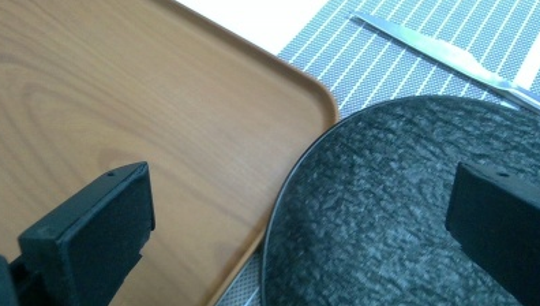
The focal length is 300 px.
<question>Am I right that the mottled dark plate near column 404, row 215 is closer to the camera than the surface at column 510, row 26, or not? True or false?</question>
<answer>true</answer>
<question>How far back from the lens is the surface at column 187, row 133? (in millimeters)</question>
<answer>In this image, the depth of the surface at column 187, row 133 is roughly 198 millimeters.</answer>
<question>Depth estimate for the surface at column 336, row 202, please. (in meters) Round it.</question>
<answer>The z-distance from the camera to the surface at column 336, row 202 is 0.16 meters.</answer>
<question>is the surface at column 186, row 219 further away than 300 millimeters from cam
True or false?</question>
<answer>false</answer>
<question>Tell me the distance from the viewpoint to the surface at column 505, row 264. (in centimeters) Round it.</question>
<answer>In this image, the depth of the surface at column 505, row 264 is roughly 7 centimeters.</answer>
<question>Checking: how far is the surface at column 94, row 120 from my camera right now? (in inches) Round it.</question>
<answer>The surface at column 94, row 120 lies at roughly 8 inches from the camera.</answer>
